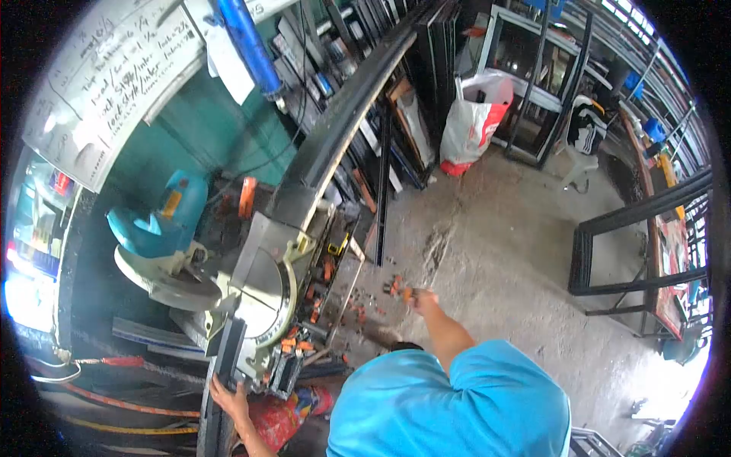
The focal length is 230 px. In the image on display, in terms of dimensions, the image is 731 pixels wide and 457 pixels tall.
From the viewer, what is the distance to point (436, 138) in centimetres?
152.2

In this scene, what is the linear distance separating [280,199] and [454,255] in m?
1.15

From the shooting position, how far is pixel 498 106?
0.93m

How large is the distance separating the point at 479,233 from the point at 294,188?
49.39 inches

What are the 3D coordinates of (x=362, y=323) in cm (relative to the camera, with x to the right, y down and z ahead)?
(-1.3, 49.2, 136.8)

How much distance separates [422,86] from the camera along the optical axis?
4.435 ft

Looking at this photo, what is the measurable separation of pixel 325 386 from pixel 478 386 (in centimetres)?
127.3

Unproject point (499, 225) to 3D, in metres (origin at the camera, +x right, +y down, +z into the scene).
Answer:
(0.925, -0.121, 1.425)

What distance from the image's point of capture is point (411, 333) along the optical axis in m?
1.29

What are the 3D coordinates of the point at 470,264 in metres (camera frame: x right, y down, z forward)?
(0.680, 0.141, 1.397)

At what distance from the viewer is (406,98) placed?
118.5 centimetres

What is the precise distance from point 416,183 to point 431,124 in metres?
0.47

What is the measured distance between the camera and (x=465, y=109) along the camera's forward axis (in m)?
0.95

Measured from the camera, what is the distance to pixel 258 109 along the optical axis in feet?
2.81

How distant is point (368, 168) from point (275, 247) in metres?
0.88

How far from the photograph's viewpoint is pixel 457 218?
4.910ft

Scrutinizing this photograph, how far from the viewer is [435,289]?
137.7cm

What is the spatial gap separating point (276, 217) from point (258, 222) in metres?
0.06
